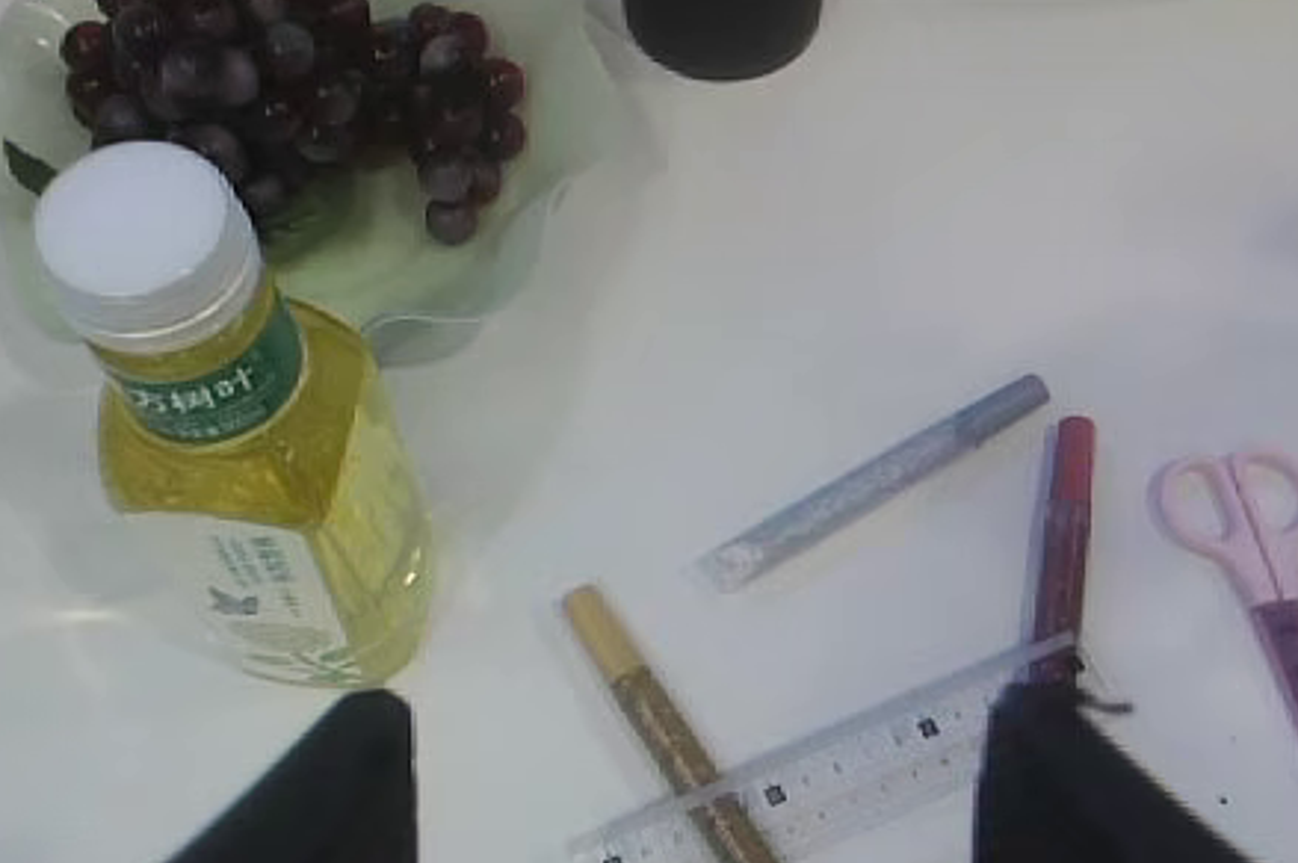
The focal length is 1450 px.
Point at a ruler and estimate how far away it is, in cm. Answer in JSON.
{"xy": [888, 761], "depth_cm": 43.8}
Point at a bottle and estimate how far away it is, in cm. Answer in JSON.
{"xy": [249, 453], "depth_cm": 33.0}
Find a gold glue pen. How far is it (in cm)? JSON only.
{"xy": [722, 823], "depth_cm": 42.3}
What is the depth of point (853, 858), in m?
0.425
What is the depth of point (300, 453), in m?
0.338
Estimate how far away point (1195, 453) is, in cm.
48.8
